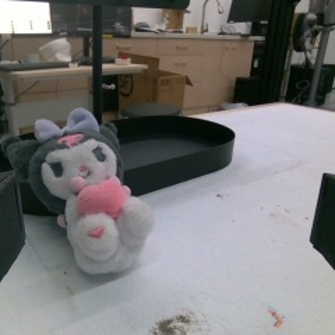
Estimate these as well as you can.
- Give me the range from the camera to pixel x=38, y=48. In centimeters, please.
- Approximately 188.8 centimeters.
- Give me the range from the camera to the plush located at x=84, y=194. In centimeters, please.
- Approximately 17.1 centimeters.
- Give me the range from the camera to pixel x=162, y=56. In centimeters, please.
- Approximately 290.5 centimeters.
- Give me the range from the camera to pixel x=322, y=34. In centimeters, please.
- Approximately 339.8 centimeters.
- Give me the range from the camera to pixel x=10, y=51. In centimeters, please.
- Approximately 183.5 centimeters.
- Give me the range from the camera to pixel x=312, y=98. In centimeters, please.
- Approximately 359.1 centimeters.
